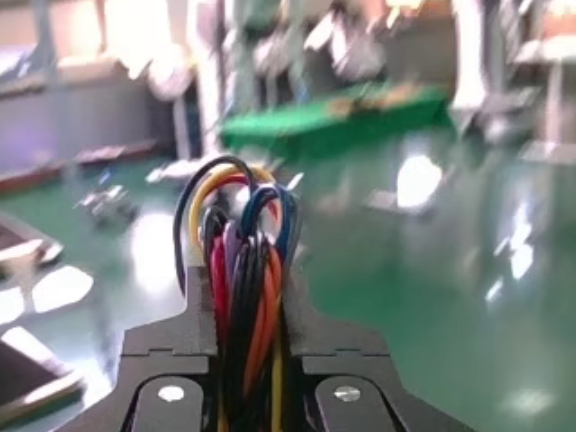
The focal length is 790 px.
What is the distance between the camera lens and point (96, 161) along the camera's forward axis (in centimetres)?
499.0

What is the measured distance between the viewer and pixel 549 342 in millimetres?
2637

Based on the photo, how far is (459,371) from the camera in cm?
248.0

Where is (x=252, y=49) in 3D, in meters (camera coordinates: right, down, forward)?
(-0.204, -0.890, 4.329)

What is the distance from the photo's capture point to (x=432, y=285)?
313.1 cm

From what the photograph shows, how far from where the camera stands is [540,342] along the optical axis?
2.638 metres

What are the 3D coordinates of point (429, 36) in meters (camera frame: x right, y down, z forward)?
(0.932, -1.201, 5.593)

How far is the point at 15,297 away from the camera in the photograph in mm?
1585

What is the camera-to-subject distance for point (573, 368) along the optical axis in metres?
2.465

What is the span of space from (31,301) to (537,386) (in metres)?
1.538

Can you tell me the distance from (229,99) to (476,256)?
5.573 ft

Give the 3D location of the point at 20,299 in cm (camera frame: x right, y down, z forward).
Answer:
(-55.7, 17.3, 157.4)

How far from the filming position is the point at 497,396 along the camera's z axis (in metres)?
2.344

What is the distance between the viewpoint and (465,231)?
12.040 ft
